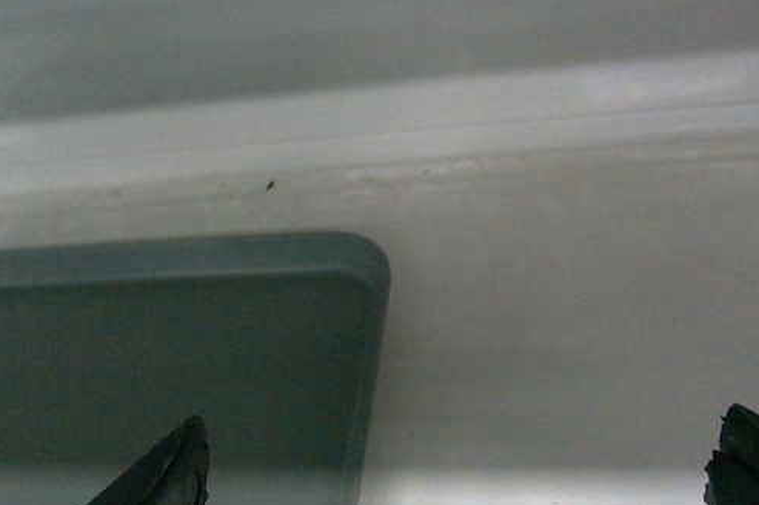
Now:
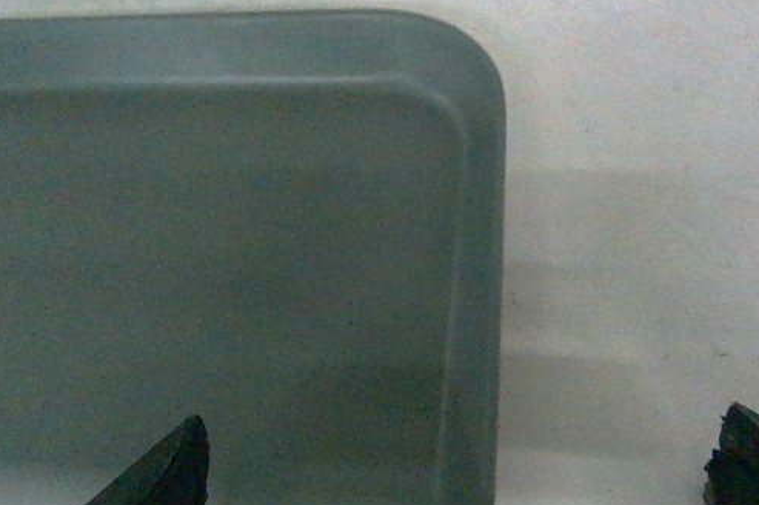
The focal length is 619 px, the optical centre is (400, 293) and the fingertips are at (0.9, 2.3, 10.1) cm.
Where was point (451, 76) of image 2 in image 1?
[365, 262]
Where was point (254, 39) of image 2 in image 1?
[255, 248]
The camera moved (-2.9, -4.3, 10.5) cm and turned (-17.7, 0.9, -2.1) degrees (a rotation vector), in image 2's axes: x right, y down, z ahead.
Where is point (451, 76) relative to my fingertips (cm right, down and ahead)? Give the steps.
Same point in image 1: (365, 262)
Lens distortion: small
Without the rotation = (365, 262) rotated by (17.7, -0.9, 2.1) degrees = (357, 59)
Shift in x = 357 - 451 = -94 px
Pixels from centre = 357 - 400 = -43 px
Depth = (focal length * move right - pixels from centre * move ahead) / shift = (619 * (-2.9) - (-43) * 10.5) / (-94) = (-1795.1 - (-451.5)) / (-94) = -1343.6 / (-94) = 14.3 cm
Right of the camera = (x - centre x) * depth / focal length = (451 - 400) * 14.3 / 619 = 1.2 cm
Down from the camera = (y - centre y) * depth / focal length = (76 - 293) * 14.3 / 619 = -5.0 cm
Offset = (right, down, depth) - fingertips = (1.2, -5.0, 14.3) - (0.9, 2.3, 10.1) = (0.3, -7.3, 4.2) cm
Between the fingers? no
